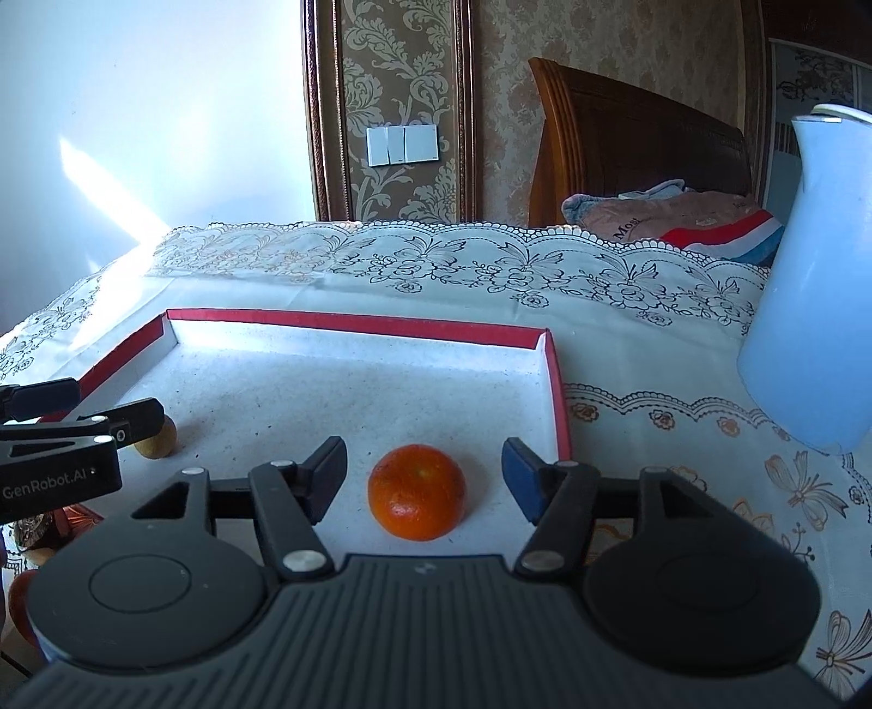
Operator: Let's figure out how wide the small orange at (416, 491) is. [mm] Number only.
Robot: 41
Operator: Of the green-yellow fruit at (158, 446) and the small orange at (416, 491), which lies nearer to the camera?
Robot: small orange
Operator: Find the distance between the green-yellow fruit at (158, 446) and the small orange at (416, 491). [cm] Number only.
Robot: 16.0
